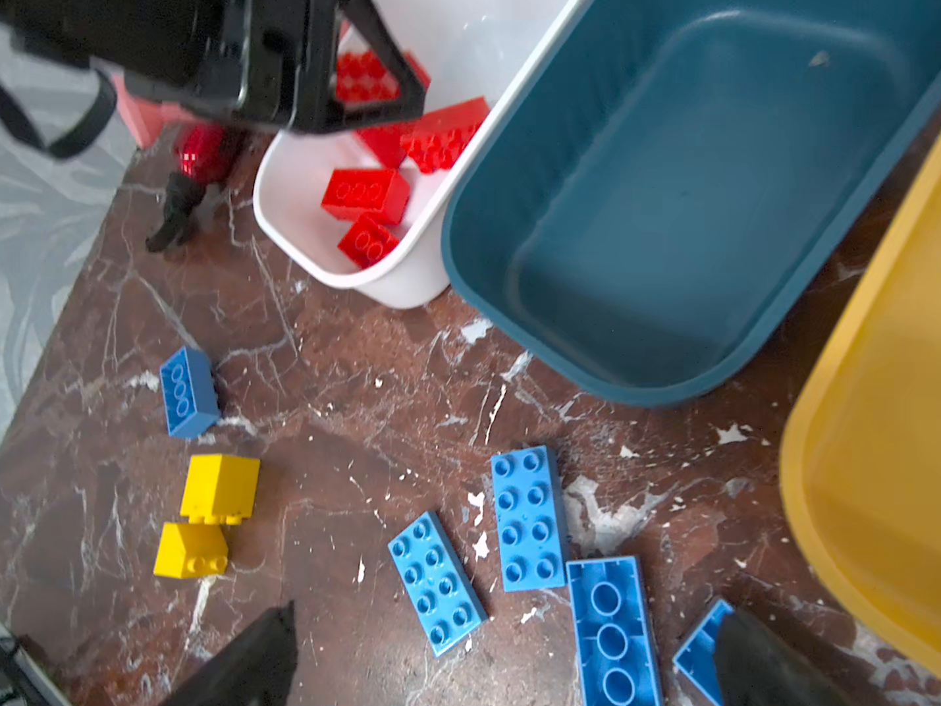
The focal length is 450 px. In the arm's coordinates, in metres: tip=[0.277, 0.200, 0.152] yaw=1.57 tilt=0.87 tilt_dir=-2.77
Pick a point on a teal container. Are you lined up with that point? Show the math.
Teal container: pixel (670, 203)
Going straight down, the gripper lands at: (606, 578)
Gap right in the picture ~ 0.052 m
Gap up in the picture ~ 0.185 m
Picture right, in the arm's axes = (cos(yaw), sin(yaw)) = (cos(1.57), sin(1.57)) = (0.001, 1.000)
Picture up, in the arm's axes = (-sin(yaw), cos(yaw)) = (-1.000, 0.001)
Move = gap right * picture right + gap up * picture up = 0.052 * (0.001, 1.000) + 0.185 * (-1.000, 0.001) = (-0.185, 0.052) m
Goal = tip + move = (0.277, 0.200) + (-0.185, 0.052) = (0.092, 0.252) m
Length of the move = sqrt((-0.185)**2 + 0.052**2) = 0.192 m
Lined up (within 0.02 m)? 0.192 >= 0.02, so no
